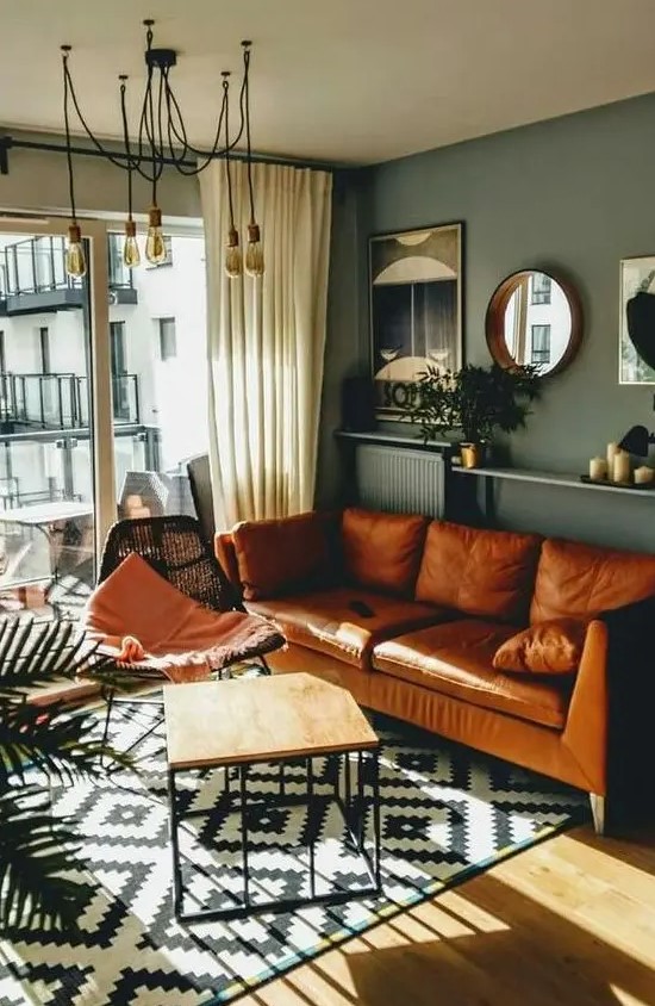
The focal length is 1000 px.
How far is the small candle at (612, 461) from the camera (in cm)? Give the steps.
Opposite edges: (613, 441), (610, 479)
Actual size ~ 15.5 cm
Apparent size = sqrt((613 - 610)**2 + (479 - 441)**2) = 38 px
Distance = focal length * actual size / apparent size = 1000 * 15.5 / 38 = 407.9 cm
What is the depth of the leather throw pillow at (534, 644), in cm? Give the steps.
Opposite edges: (497, 649), (582, 654)
Actual size ~ 29.1 cm
Apparent size = sqrt((582 - 497)**2 + (654 - 649)**2) = 85 px
Distance = focal length * actual size / apparent size = 1000 * 29.1 / 85 = 342.4 cm
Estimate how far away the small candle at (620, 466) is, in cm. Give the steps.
Opposite edges: (620, 449), (620, 484)
Actual size ~ 13.9 cm
Apparent size = 484 - 449 = 35 px
Distance = focal length * actual size / apparent size = 1000 * 13.9 / 35 = 397.1 cm
